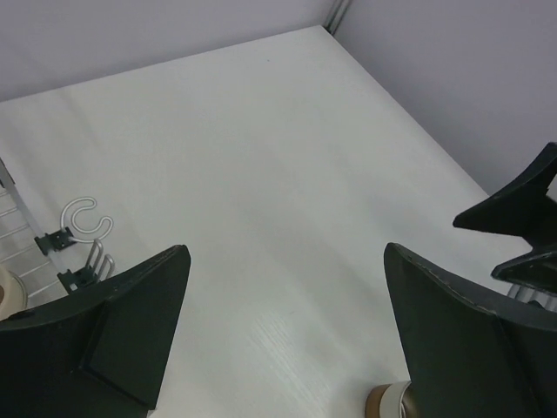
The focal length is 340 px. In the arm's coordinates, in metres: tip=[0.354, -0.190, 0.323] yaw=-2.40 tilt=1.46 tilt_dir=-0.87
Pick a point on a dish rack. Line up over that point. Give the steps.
Dish rack: pixel (30, 250)
Going straight down, the gripper lands at: (202, 363)
Offset right in the image ~ -0.211 m
Offset up in the image ~ 0.105 m
Image right, in the arm's axes = (cos(yaw), sin(yaw)) = (cos(-2.40), sin(-2.40)) = (-0.737, -0.675)
Image up, in the arm's axes = (-sin(yaw), cos(yaw)) = (0.675, -0.737)
Move = offset right * image right + offset up * image up = -0.211 * (-0.737, -0.675) + 0.105 * (0.675, -0.737) = (0.226, 0.065) m
New position = tip + move = (0.354, -0.190) + (0.226, 0.065) = (0.580, -0.125) m
Distance to move = sqrt(0.226**2 + 0.065**2) = 0.235 m
Lined up to begin with (within 0.02 m)? 0.235 >= 0.02, so no
